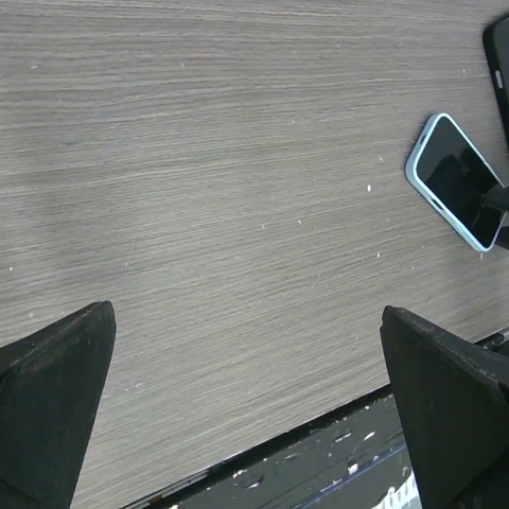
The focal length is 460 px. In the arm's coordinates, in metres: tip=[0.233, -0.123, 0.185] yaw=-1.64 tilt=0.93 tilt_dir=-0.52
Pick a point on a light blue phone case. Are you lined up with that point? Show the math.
Light blue phone case: at (437, 117)
Where the gripper would land if lowered straight down: (112, 269)
Offset right in the picture ~ 0.301 m
Offset up in the picture ~ 0.131 m
Picture right, in the arm's axes = (cos(yaw), sin(yaw)) = (cos(-1.64), sin(-1.64)) = (-0.069, -0.998)
Picture up, in the arm's axes = (-sin(yaw), cos(yaw)) = (0.998, -0.069)
Move = offset right * picture right + offset up * picture up = 0.301 * (-0.069, -0.998) + 0.131 * (0.998, -0.069) = (0.110, -0.309) m
Goal = tip + move = (0.233, -0.123) + (0.110, -0.309) = (0.343, -0.432) m
Length of the move = sqrt(0.110**2 + (-0.309)**2) = 0.328 m
Lined up (within 0.02 m)? 0.328 >= 0.02, so no
